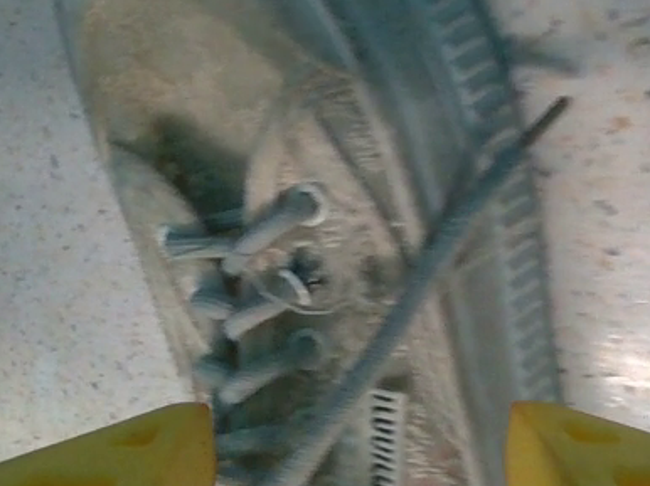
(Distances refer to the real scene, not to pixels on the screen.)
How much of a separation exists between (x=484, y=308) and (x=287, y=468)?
5.0 centimetres

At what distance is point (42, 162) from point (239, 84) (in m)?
0.150

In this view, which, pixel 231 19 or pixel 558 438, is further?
pixel 231 19

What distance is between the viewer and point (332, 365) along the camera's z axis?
13.8 cm

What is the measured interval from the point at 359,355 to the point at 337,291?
0.044 ft

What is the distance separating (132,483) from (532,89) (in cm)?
11.6

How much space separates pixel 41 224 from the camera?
0.929 ft

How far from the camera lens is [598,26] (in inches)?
5.21

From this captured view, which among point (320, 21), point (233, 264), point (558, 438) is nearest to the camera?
point (558, 438)

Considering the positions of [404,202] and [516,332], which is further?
[516,332]

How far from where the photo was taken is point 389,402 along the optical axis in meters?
0.135

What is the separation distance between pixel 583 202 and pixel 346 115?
0.062 metres

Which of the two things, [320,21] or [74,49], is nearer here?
[320,21]

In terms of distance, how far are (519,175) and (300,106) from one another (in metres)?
0.053

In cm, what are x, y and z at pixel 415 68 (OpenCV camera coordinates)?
(1.7, -3.4, 12.4)

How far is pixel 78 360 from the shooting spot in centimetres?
30.6

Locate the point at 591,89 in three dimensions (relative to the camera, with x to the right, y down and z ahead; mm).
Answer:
(58, -33, 138)

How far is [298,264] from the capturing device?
0.135m

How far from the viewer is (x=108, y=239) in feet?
0.850

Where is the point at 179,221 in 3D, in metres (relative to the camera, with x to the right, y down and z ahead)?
(-0.033, -0.005, 0.154)

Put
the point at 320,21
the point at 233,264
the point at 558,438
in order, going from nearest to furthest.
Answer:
the point at 558,438 < the point at 320,21 < the point at 233,264

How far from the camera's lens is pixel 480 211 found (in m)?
0.129

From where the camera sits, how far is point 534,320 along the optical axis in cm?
15.5
